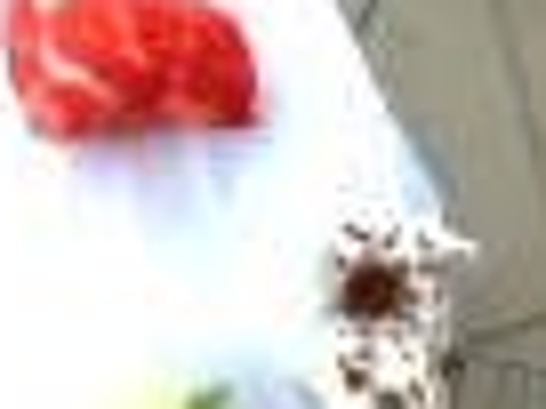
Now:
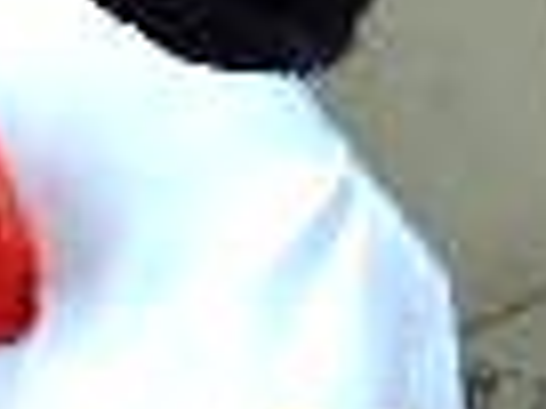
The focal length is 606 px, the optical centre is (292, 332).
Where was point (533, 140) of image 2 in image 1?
[499, 201]
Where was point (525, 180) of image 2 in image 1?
[492, 234]
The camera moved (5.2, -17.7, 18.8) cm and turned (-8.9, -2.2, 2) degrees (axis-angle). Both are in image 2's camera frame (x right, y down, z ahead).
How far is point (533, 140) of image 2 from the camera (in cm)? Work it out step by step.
Match in image 1: (499, 201)
Lens distortion: too large to triangulate
Depth ≈ 132.9 cm
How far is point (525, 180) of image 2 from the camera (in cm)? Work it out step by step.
Match in image 1: (492, 234)
Lens distortion: too large to triangulate
Depth ≈ 132.3 cm
